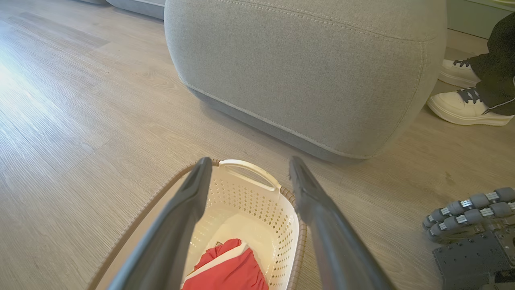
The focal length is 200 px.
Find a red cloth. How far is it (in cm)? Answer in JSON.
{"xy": [236, 275], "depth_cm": 32.2}
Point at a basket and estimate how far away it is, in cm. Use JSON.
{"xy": [249, 214], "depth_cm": 42.0}
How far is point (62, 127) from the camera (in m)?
0.599
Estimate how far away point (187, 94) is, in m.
0.705
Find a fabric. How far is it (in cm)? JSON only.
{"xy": [320, 65], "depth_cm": 30.8}
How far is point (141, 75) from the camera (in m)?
0.770
